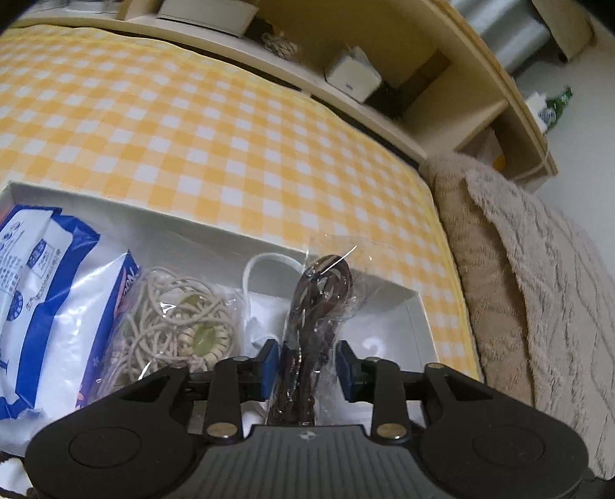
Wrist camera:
From where the picture was taken, the point at x=390, y=211 is about 37.8 cm away.
In this image, the depth of the point at x=221, y=174 is roughly 23.9 cm.
The camera sees the point at x=376, y=156 at a depth of 44.1 cm.
From the lens, the point at x=520, y=127 is about 49.7 cm away.
